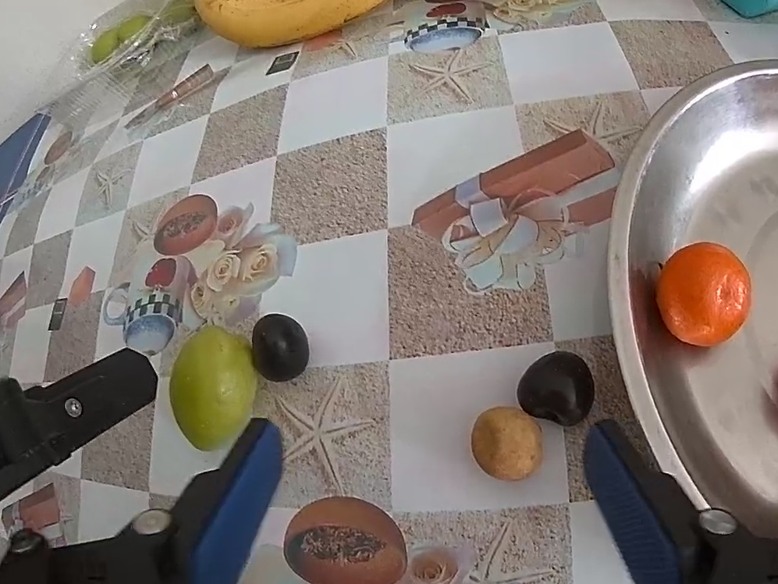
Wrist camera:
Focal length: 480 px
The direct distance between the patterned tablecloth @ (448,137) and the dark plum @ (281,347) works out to five inches.
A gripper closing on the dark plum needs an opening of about one inch.
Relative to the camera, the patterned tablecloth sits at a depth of nine inches.
